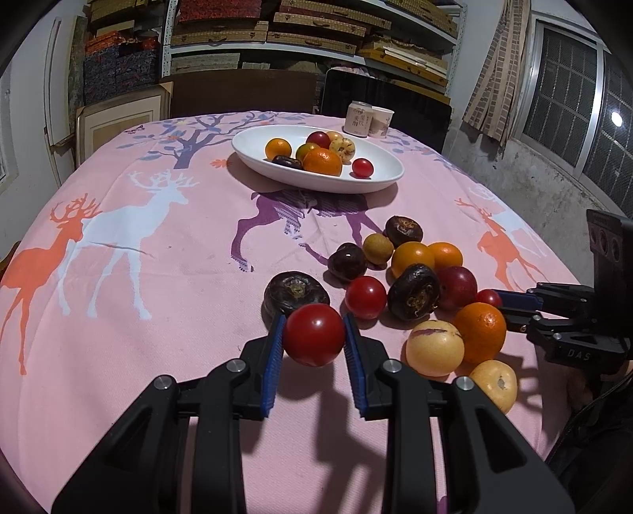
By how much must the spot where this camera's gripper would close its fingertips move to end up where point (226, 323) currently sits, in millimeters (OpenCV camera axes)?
(-55, 5, 15)

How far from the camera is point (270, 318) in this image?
15.4cm

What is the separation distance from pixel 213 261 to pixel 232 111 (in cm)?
130.3

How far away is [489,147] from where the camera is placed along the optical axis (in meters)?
1.19

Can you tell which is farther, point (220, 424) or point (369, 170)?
point (369, 170)

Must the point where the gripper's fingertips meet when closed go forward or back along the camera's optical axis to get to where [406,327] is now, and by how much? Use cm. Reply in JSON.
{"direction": "forward", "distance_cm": 3.4}

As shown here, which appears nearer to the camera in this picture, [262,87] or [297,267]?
[297,267]

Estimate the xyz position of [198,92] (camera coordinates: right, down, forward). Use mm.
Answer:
(-623, -912, 979)

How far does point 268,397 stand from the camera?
0.231 ft

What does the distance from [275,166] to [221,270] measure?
12.8cm

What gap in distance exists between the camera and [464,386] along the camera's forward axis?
61 mm

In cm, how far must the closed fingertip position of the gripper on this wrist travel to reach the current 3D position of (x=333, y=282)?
6.2

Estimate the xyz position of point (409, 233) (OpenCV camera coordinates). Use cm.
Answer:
(9.5, -2.7, 22.7)

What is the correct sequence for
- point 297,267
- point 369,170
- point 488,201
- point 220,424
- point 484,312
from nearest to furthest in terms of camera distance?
point 220,424
point 484,312
point 297,267
point 369,170
point 488,201

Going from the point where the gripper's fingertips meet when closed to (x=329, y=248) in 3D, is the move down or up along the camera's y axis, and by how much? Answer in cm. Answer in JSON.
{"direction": "up", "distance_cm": 4.6}

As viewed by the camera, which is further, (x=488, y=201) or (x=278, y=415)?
(x=488, y=201)

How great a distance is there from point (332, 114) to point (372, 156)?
107.0 centimetres

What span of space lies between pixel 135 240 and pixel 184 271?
6.9 cm

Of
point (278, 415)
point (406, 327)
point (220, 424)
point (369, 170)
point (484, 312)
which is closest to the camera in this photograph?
point (220, 424)

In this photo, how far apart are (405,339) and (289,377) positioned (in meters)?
0.09

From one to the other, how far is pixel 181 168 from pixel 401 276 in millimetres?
316

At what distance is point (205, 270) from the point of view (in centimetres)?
17.2

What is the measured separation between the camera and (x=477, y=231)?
0.943 feet

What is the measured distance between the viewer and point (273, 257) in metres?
0.20

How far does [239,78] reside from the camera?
101.3 centimetres

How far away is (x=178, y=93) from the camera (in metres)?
0.93

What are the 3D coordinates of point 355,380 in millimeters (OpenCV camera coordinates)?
(15, 43, 79)
